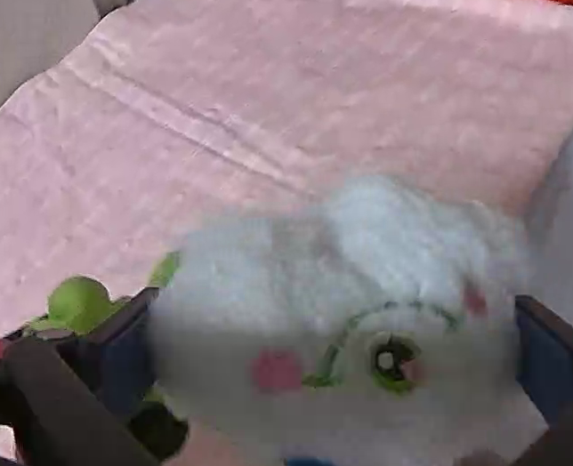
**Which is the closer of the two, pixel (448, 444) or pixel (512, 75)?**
Pixel (448, 444), it seems.

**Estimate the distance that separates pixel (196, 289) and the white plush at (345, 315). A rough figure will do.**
My estimate is 28mm.

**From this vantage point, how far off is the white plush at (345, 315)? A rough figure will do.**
117mm or so.

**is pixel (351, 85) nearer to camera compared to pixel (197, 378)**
no

